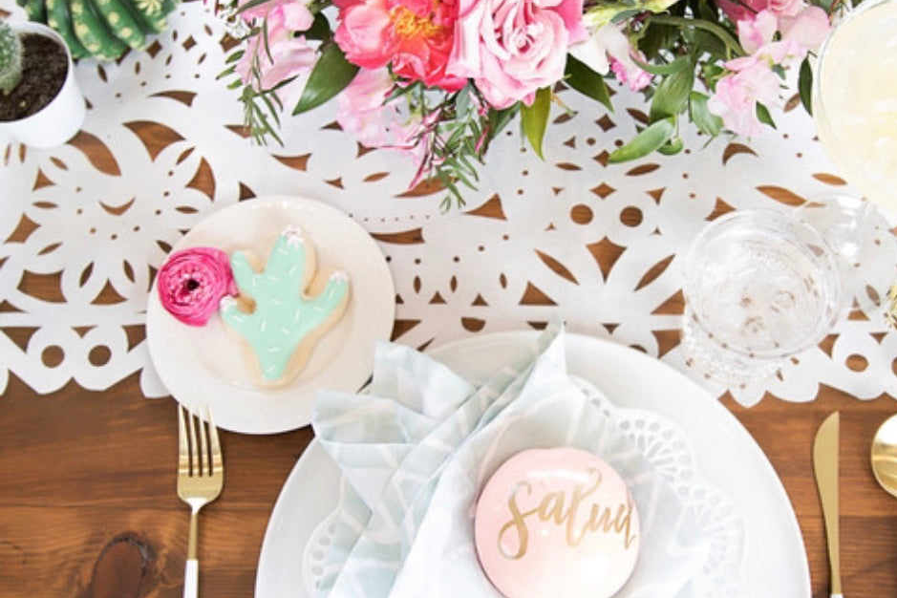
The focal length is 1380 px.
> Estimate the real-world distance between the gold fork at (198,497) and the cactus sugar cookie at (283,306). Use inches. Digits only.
4
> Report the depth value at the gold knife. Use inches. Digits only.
29
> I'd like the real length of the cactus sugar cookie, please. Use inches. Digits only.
3
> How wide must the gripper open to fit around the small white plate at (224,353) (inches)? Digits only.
5
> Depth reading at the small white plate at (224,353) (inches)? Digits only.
30
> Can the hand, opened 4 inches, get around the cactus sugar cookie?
Yes.
